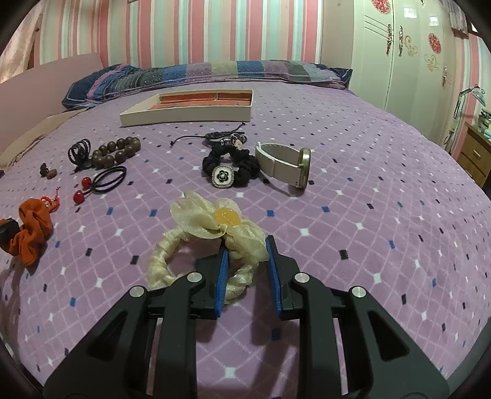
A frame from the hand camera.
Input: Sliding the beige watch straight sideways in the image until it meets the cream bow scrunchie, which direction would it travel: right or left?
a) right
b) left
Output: b
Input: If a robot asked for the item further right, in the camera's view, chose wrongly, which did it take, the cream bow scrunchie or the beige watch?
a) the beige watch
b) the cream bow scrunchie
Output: b
